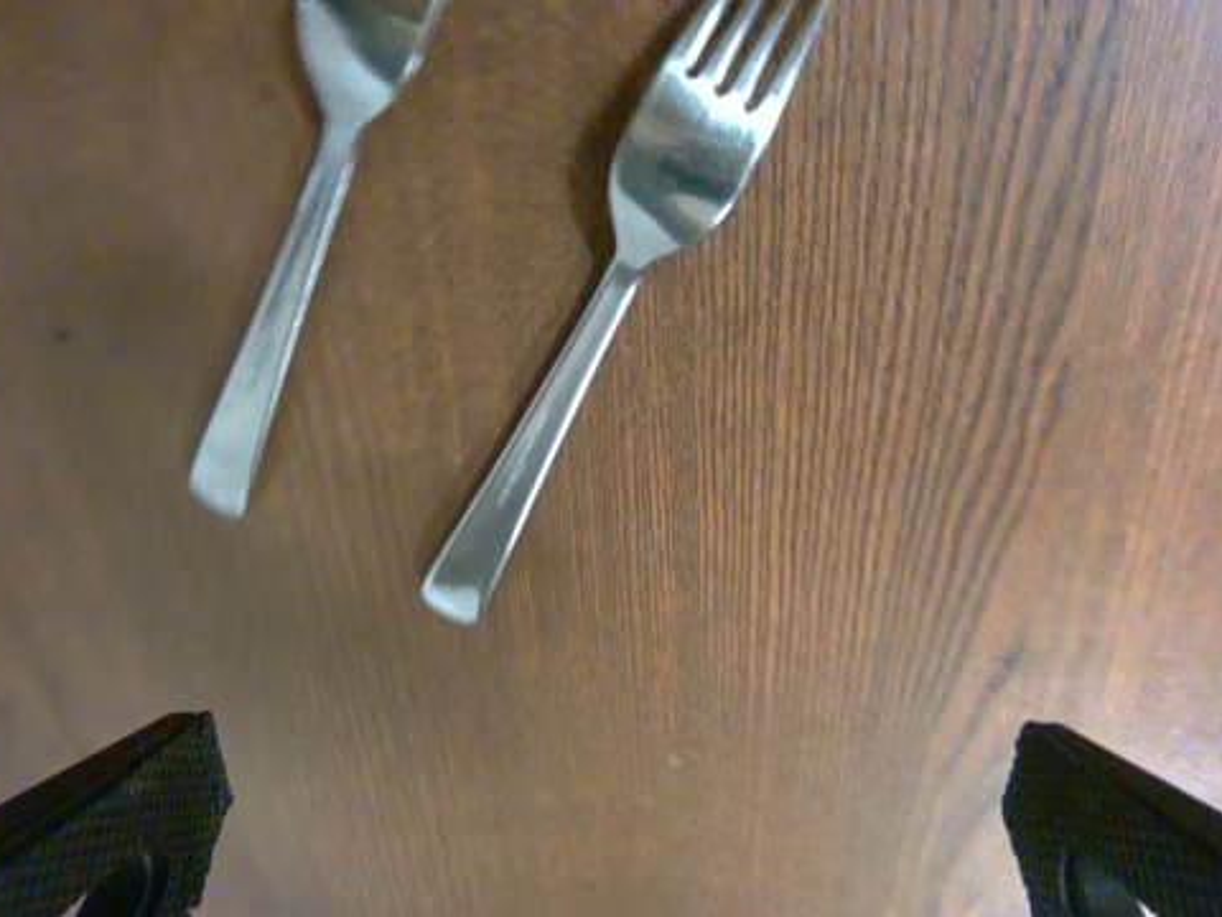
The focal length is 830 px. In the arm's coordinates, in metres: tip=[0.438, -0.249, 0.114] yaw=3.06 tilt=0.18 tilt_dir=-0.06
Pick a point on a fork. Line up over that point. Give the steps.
Fork: pixel (698, 136)
Going straight down, the gripper lands at: (698, 395)
Gap right in the picture ≈ -0.002 m
Gap up in the picture ≈ 0.060 m
Picture right, in the arm's axes = (cos(yaw), sin(yaw)) = (cos(3.06), sin(3.06)) = (-0.997, 0.082)
Picture up, in the arm's axes = (-sin(yaw), cos(yaw)) = (-0.082, -0.997)
Move = gap right * picture right + gap up * picture up = -0.002 * (-0.997, 0.082) + 0.060 * (-0.082, -0.997) = (-0.003, -0.060) m
Target = tip + move = (0.438, -0.249) + (-0.003, -0.060) = (0.435, -0.309) m
Length of the move = sqrt((-0.003)^2 + (-0.060)^2) = 0.060 m
Lined up before the move (within 0.02 m)? 0.060 >= 0.02, so no
